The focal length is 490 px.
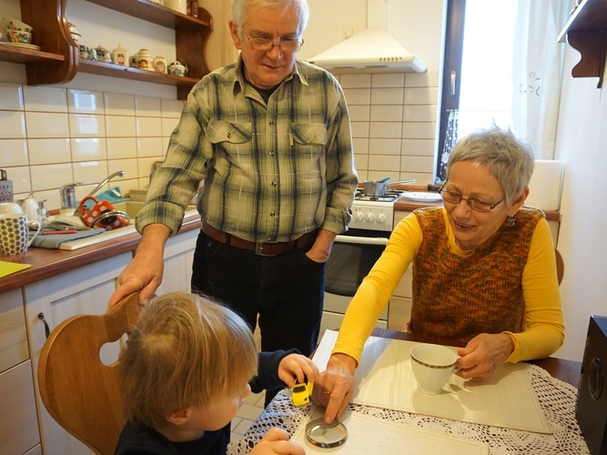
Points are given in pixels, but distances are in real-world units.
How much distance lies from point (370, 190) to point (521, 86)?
1.04 metres

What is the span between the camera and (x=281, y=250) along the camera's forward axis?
4.70 feet

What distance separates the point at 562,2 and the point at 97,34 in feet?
7.89

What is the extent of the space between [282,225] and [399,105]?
6.22ft

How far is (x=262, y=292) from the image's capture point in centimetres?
143

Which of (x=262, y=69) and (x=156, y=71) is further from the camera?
(x=156, y=71)

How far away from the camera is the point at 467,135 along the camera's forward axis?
45.5 inches

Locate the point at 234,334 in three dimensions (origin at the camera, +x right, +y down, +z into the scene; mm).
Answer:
(-112, 173, 782)

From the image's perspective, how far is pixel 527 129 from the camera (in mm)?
2775

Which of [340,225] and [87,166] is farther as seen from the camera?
[87,166]

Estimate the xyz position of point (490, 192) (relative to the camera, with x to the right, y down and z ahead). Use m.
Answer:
(0.42, -0.08, 1.10)

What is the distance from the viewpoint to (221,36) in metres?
2.67

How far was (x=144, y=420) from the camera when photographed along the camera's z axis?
771 mm

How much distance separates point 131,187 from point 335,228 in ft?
4.57

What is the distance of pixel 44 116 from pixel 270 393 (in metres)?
1.43

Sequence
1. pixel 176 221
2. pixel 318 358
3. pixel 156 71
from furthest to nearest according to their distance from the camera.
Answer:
pixel 156 71 > pixel 176 221 > pixel 318 358

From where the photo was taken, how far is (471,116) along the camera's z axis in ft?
9.87

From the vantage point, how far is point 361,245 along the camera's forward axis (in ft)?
8.62

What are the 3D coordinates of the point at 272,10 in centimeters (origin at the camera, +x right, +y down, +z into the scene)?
(-8, -55, 124)

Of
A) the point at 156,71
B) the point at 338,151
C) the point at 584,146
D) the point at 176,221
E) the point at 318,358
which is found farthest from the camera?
the point at 156,71

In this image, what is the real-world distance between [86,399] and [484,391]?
719 millimetres

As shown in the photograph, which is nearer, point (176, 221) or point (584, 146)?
point (176, 221)

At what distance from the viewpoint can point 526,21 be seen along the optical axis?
2.72 metres
